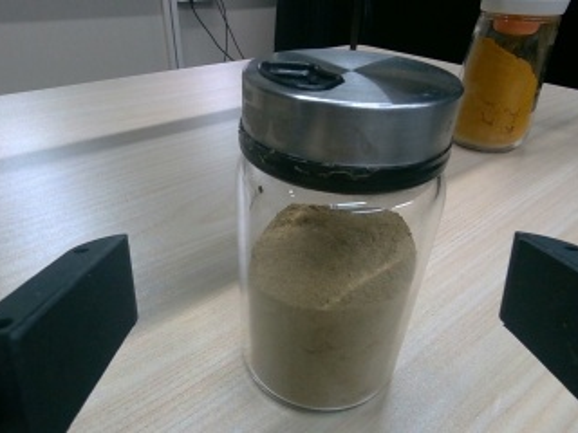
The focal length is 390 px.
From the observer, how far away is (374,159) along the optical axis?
0.112 metres

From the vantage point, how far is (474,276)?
0.832ft

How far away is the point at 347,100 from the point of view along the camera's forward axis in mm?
107

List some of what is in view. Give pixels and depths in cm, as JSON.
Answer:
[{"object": "orange jar", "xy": [508, 76], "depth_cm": 38.5}, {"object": "metal lid", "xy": [353, 119], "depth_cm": 10.7}]

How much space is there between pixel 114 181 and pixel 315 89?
286 millimetres

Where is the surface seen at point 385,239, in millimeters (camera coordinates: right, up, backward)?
(31, -7, -128)

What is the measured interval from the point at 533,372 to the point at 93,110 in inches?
20.86

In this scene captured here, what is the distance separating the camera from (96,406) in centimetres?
17.2

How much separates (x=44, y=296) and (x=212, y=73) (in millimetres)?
691

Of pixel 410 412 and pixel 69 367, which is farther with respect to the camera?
pixel 410 412

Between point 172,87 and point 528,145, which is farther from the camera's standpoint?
point 172,87

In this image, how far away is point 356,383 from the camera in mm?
165

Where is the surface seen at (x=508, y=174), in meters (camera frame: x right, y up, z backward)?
(0.214, 0.041, -0.383)

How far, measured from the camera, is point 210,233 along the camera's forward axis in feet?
0.940

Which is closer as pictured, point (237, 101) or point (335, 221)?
point (335, 221)

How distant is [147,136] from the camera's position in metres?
0.438

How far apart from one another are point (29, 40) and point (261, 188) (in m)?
1.448

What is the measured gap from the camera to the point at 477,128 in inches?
16.32
